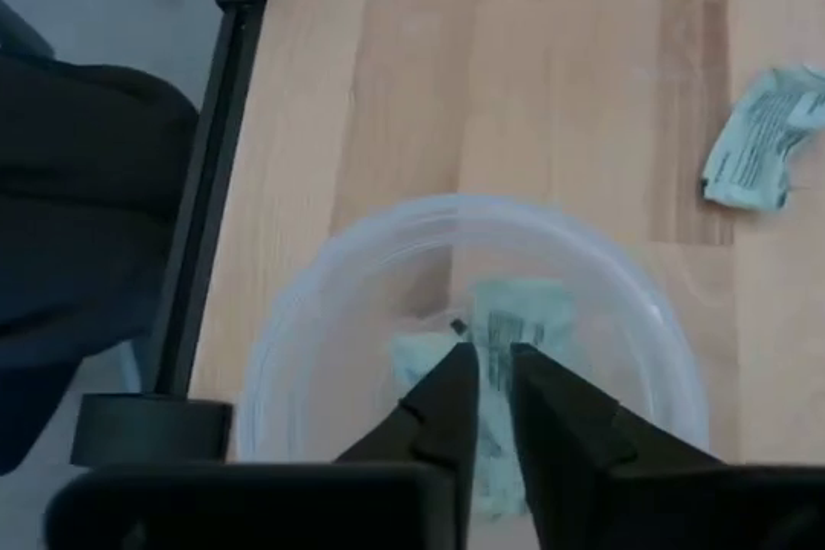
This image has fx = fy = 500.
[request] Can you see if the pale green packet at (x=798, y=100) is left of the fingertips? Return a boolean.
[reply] false
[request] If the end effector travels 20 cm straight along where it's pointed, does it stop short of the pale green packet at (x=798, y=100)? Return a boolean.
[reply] false
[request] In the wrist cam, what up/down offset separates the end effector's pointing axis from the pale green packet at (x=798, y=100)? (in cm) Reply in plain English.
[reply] The gripper's vertical error to the pale green packet at (x=798, y=100), expressed in its own frame, is 5.5 cm up.
